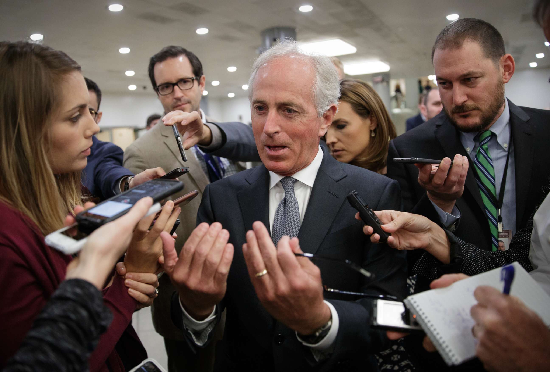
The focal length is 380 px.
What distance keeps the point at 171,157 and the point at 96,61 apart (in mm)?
9044

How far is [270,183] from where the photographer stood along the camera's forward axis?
167 cm

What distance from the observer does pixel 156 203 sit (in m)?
1.07

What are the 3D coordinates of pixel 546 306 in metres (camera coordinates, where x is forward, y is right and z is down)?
(0.97, 0.69, 0.31)

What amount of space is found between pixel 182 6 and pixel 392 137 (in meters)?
5.34

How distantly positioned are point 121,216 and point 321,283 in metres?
0.59

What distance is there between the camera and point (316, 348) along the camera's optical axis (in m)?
1.20

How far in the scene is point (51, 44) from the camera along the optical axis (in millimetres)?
8102

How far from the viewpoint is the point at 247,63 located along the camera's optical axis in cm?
1188

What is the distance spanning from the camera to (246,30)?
8.35 meters

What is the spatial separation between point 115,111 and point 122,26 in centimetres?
935

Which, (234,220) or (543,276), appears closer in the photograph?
(543,276)

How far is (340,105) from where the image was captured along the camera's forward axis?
99.3 inches

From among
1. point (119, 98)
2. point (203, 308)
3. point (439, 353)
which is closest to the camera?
point (439, 353)

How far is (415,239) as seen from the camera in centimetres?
149

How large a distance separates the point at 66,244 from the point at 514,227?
73.6 inches

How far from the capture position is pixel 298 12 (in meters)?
7.39

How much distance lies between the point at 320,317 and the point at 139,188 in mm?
670

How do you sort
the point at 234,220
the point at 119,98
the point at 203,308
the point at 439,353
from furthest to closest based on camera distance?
the point at 119,98, the point at 234,220, the point at 203,308, the point at 439,353

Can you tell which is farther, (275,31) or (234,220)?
(275,31)

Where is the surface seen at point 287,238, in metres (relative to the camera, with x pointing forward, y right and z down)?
(1.07, 0.04, 0.15)

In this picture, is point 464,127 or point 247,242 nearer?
point 247,242

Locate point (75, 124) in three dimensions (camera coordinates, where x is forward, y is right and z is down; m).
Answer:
(1.29, -0.67, -0.21)
